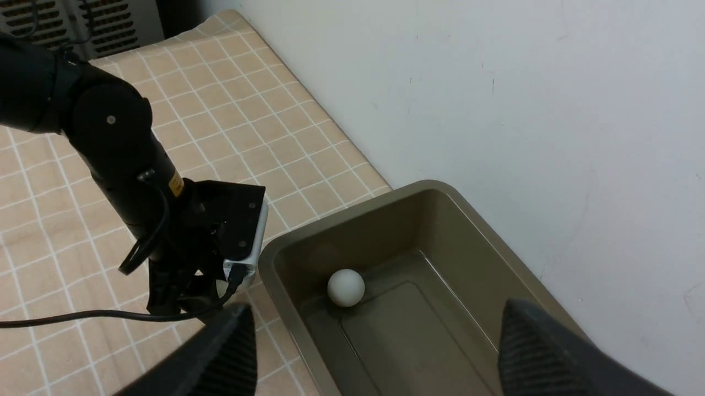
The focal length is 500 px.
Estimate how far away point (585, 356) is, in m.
0.088
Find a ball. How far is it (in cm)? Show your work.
Location: (346, 284)
Edges: (337, 271), (354, 305)
Size in pixels = √((354 − 337)² + (305 − 271)²) = 38 px
True size ≈ 3.9 cm
Depth = focal length × true size / size in pixels = 500 × 3.9 / 38 = 51.3 cm
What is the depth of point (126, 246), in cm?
56.2
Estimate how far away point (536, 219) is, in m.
0.457
